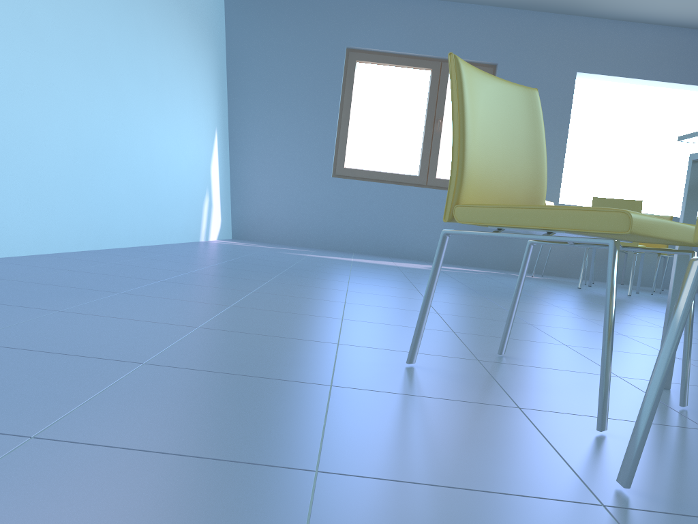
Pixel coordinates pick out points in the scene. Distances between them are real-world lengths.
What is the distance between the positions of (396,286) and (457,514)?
8.15ft

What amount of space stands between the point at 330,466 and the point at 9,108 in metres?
2.26

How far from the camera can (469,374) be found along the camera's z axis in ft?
4.43

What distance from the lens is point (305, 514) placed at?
63cm

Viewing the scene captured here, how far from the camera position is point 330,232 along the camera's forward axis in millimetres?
5955

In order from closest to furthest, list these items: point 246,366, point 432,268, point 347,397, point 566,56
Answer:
1. point 347,397
2. point 246,366
3. point 432,268
4. point 566,56

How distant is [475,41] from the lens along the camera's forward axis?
581 cm

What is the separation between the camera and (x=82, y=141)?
296 cm

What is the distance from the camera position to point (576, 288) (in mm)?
4588

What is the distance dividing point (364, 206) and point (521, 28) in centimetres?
227

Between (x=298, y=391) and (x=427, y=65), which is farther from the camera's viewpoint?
(x=427, y=65)

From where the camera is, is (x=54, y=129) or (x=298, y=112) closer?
(x=54, y=129)

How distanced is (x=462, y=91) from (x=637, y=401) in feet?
2.48

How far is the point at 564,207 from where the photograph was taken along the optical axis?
3.57 feet

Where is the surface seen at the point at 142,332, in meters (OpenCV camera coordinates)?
(-0.47, 0.16, 1.39)

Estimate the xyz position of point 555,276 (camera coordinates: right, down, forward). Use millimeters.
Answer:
(2013, 143, 5902)

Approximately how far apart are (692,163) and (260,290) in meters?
1.52

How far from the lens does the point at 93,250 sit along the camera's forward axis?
3196mm

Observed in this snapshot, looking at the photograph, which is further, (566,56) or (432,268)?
(566,56)

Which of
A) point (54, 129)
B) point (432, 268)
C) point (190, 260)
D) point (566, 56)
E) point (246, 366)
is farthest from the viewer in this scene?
point (566, 56)

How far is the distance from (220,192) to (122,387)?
15.4ft

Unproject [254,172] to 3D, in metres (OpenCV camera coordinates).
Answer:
(-0.93, -0.88, 5.93)

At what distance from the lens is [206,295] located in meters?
2.08
